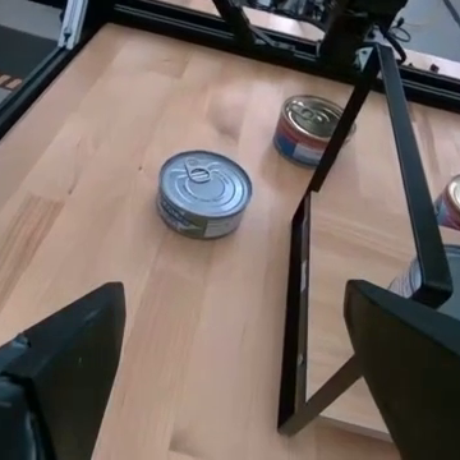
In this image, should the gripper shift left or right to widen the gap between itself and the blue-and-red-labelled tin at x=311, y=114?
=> left
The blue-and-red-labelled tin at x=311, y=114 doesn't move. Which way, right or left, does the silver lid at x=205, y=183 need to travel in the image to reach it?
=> right
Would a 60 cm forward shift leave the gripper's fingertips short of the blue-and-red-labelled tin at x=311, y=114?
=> No
